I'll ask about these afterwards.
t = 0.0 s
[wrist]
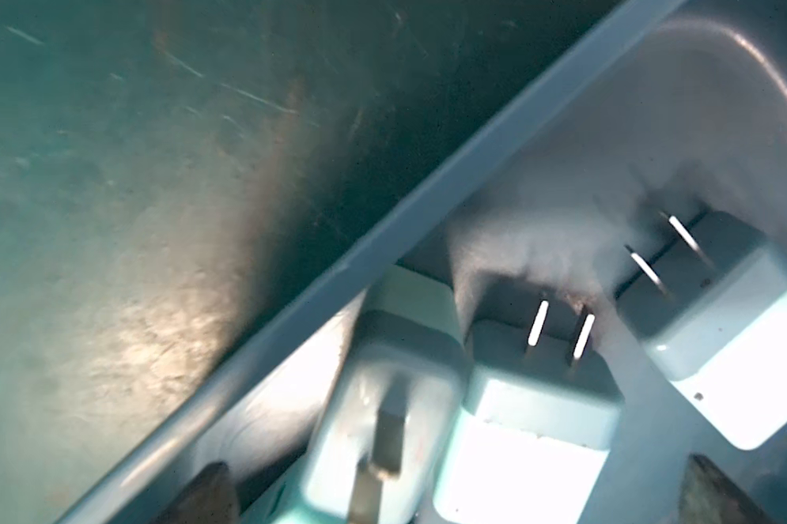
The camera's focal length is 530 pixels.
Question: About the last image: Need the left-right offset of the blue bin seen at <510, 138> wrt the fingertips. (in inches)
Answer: 0.2 inches right

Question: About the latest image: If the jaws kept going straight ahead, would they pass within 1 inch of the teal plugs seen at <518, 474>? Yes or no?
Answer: no

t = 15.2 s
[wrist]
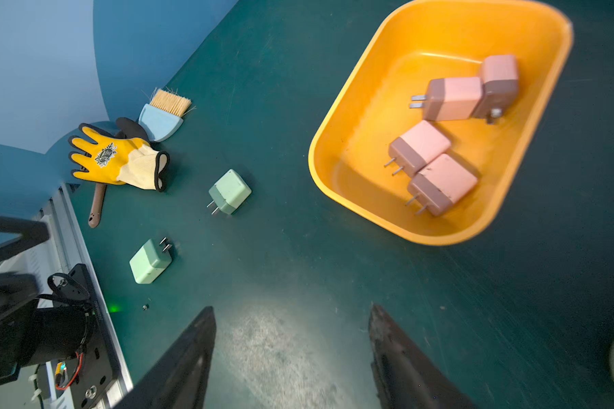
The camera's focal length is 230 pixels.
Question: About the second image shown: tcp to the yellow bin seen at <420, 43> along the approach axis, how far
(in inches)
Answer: 11.2 inches

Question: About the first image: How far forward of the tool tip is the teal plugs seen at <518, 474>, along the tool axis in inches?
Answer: 1.5 inches

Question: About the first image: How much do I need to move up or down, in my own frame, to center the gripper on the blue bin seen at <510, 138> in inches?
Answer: 2.3 inches up

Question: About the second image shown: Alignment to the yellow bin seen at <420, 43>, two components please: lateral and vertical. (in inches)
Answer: 6.5 inches right and 4.7 inches up

